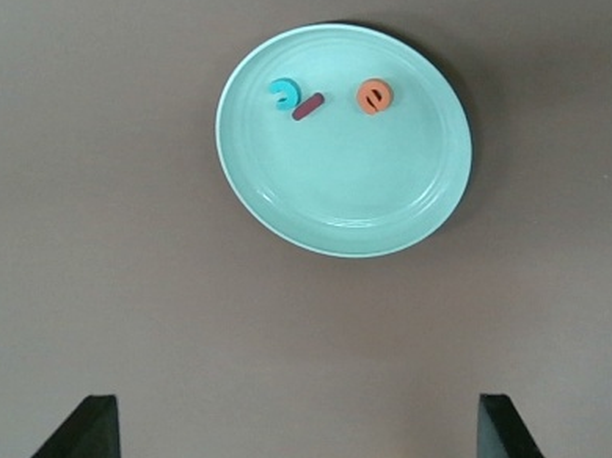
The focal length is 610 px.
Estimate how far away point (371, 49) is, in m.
0.440
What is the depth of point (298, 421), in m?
0.672
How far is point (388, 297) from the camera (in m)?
0.560
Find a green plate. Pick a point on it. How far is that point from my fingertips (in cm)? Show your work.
Where the fingertips would meet: pixel (300, 407), depth ≈ 16.4 cm
Green plate: pixel (350, 196), depth ≈ 50.7 cm
Ahead = object depth − fingertip depth = 50.7 − 16.4 = 34.3 cm
Right of the fingertips ≈ 2.0 cm
Down from the fingertips ≈ -4.7 cm
Total distance = √(ahead² + right² + down²) = √(34.3² + 2.0² + (-4.7)²) = 34.7 cm
